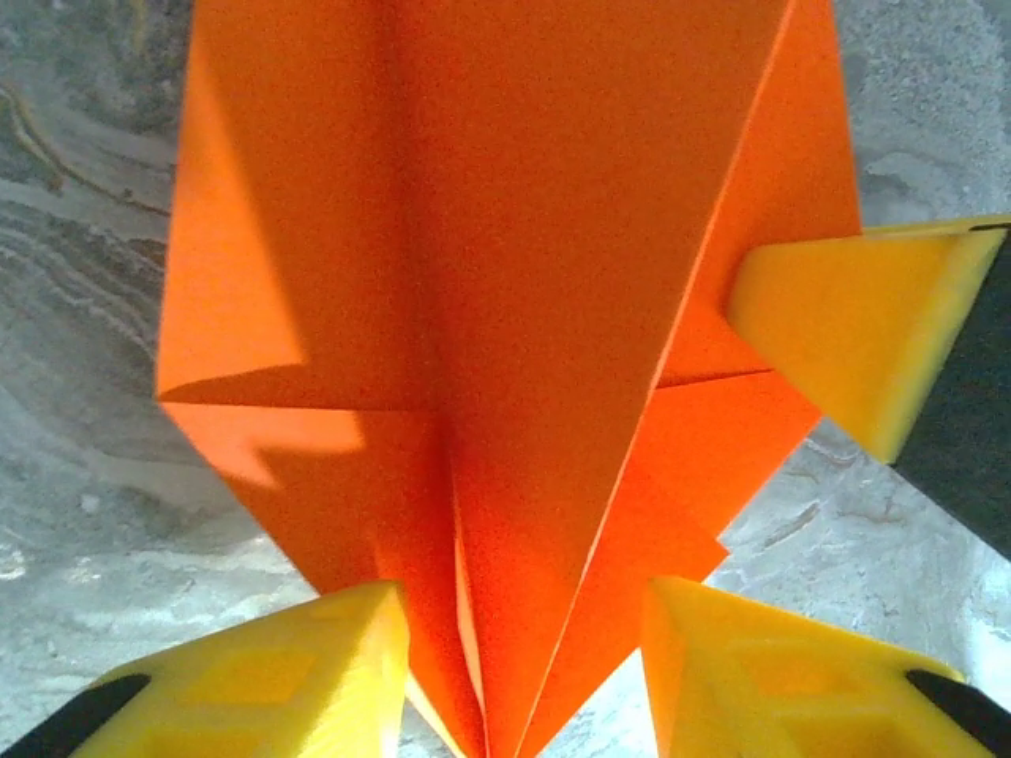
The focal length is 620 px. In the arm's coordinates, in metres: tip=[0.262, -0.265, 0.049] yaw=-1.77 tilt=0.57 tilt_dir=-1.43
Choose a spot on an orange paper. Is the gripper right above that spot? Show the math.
Orange paper: at (458, 220)
Going straight down, the gripper lands at: (458, 547)
Gap right in the image ~ -0.003 m
Gap up in the image ~ 0.056 m
Image right, in the arm's axes = (cos(yaw), sin(yaw)) = (cos(-1.77), sin(-1.77)) = (-0.198, -0.980)
Image up, in the arm's axes = (-sin(yaw), cos(yaw)) = (0.980, -0.198)
Move = gap right * image right + gap up * image up = -0.003 * (-0.198, -0.980) + 0.056 * (0.980, -0.198) = (0.055, -0.008) m
Target = tip + move = (0.262, -0.265) + (0.055, -0.008) = (0.317, -0.273) m
Distance to move = sqrt(0.055**2 + (-0.008)**2) = 0.056 m
Lined up (within 0.02 m)? 0.056 >= 0.02, so no
